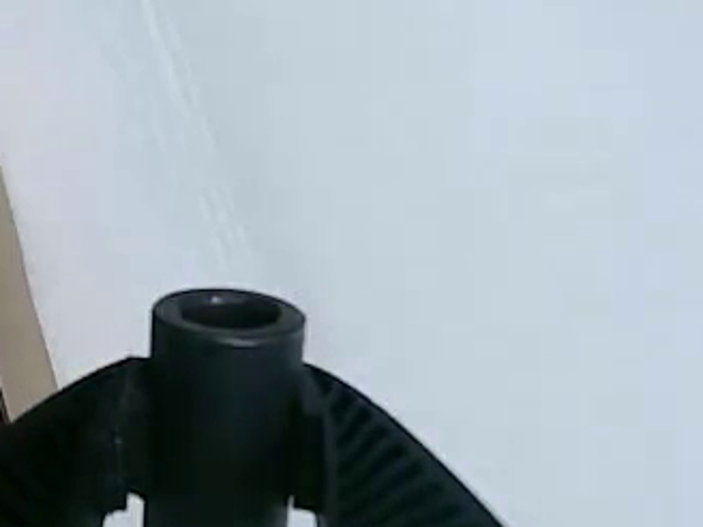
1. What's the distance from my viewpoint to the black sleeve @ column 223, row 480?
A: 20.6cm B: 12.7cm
B
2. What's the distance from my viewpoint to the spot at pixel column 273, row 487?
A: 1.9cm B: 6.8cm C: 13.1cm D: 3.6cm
C
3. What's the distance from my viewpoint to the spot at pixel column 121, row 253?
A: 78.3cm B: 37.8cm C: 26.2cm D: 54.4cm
C
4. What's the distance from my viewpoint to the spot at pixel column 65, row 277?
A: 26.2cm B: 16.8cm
A
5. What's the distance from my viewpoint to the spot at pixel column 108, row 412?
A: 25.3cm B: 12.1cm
B
